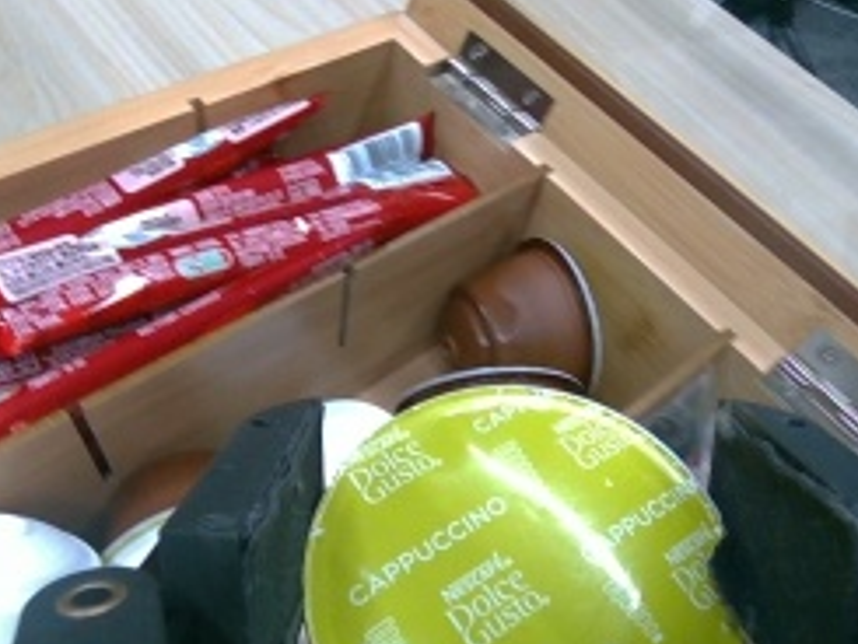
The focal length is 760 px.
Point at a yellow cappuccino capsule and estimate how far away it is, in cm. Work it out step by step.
Position in the image: (520, 624)
Edges: (314, 640), (707, 571)
Size in pixels = √((707 − 314)² + (640 − 571)²) = 399 px
Real size ≈ 4.2 cm
Distance from the camera = focal length × real size ÷ size in pixels = 760 × 4.2 ÷ 399 = 8.0 cm
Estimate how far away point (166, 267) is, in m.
0.172
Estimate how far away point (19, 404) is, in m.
0.152
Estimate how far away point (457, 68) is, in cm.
23.5
